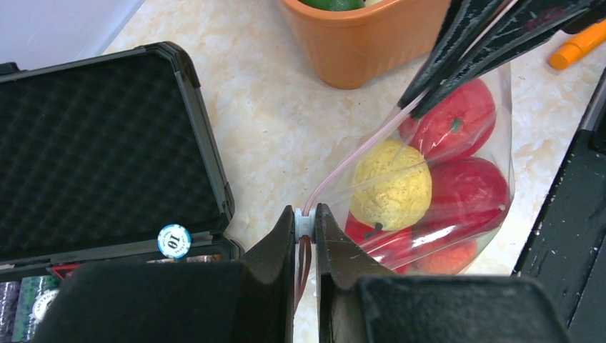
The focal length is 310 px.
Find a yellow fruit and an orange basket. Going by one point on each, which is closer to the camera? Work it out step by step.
Yellow fruit: pixel (392, 196), depth ≈ 22.5 cm
Orange basket: pixel (359, 42), depth ≈ 32.8 cm
Compare the depths: 22.5 < 32.8
Answer: yellow fruit
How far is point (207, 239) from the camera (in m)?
0.367
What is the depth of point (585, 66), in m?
0.414
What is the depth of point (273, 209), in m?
0.417
